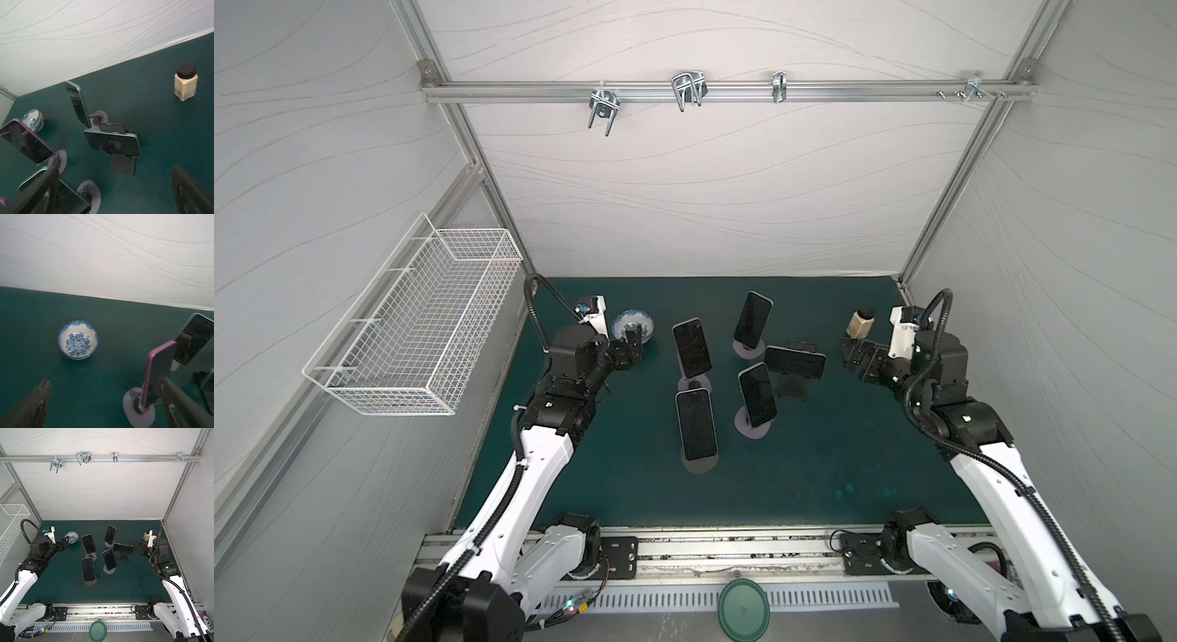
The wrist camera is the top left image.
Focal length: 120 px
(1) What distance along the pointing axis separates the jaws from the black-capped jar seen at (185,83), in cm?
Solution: 22.6
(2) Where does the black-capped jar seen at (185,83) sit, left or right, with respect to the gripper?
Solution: right
